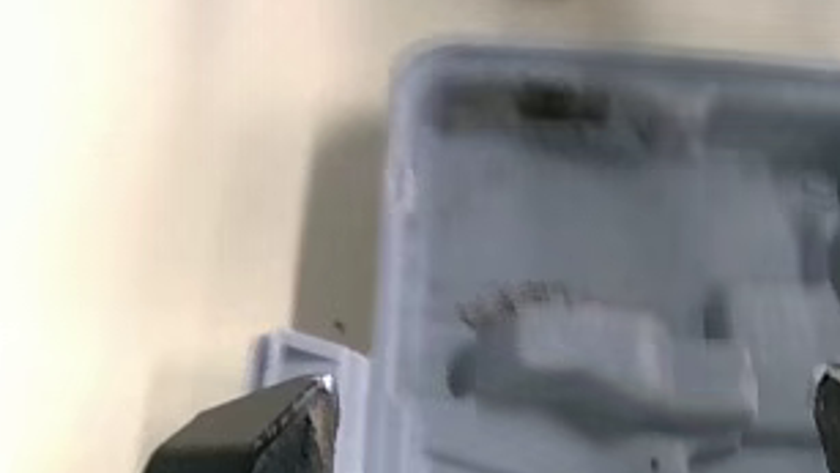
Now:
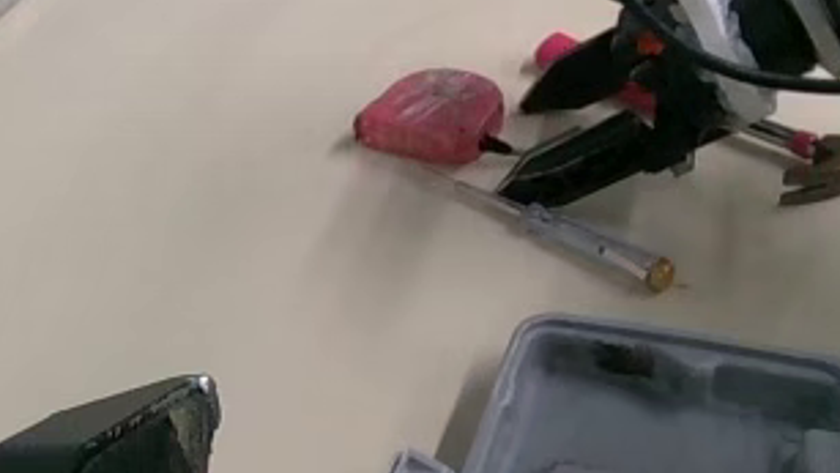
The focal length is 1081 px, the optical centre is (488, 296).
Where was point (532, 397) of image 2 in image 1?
[431, 179]
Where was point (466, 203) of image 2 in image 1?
out of view
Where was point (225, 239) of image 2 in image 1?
out of view
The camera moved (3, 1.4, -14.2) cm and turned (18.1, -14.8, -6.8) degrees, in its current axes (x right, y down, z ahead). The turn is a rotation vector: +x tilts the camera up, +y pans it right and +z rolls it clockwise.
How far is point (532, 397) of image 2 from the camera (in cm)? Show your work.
In image 1: (431, 179)
Lens distortion: small
With the camera's turn undone = (431, 179) rotated by (-18.1, 14.8, 6.8) degrees = (710, 538)
Parallax in x = 710 - 532 = 178 px
Pixels from centre = 710 - 488 = 222 px
Depth = (focal length × move right - pixels from centre × move ahead) / parallax = (1081 × 3 - 222 × (-14.2)) / 178 = (3243 - (-3152.4)) / 178 = 6395.4 / 178 = 35.9 cm
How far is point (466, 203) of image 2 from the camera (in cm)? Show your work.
In image 1: out of view, so can't triangulate
Depth by eye ≈ 43.9 cm
